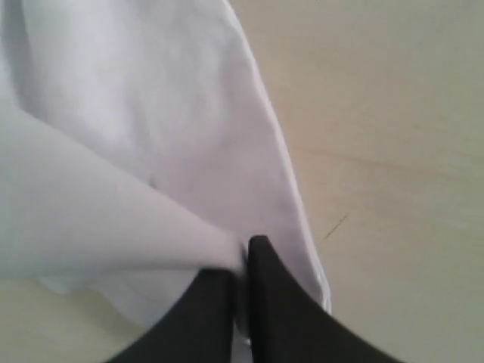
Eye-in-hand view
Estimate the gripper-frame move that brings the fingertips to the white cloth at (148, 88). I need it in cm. left: 3.7; up: 4.8; forward: 5.3
